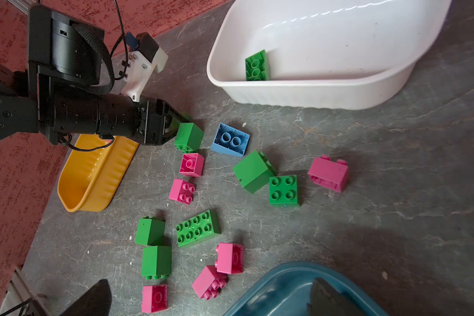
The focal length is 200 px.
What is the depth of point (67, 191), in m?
0.486
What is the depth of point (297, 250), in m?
0.229
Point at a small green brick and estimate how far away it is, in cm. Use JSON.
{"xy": [188, 136], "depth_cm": 33.7}
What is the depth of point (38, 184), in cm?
68.9
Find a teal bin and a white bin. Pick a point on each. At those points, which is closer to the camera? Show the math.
Teal bin: pixel (265, 283), depth ≈ 17.5 cm
White bin: pixel (312, 94), depth ≈ 22.3 cm
Depths: 17.5 < 22.3
Answer: teal bin
